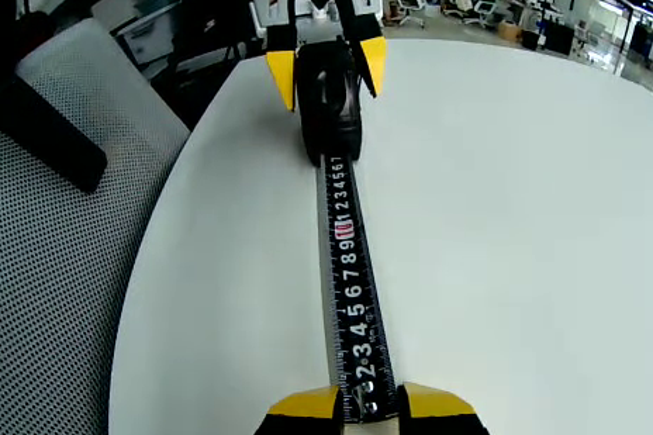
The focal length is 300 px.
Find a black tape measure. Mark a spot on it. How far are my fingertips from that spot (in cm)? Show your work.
Where the fingertips would meet: pixel (371, 382), depth ≈ 12.5 cm
Black tape measure: pixel (366, 379), depth ≈ 11.6 cm
Ahead = object depth - fingertip depth = 11.6 - 12.5 = -0.9 cm
Right of the fingertips ≈ -0.2 cm
Down from the fingertips ≈ -0.6 cm
Total distance = √(ahead² + right² + down²) = √((-0.9)² + (-0.2)² + (-0.6)²) = 1.1 cm
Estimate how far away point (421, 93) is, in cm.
30.6
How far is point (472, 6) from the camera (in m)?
3.209
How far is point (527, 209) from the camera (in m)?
0.192
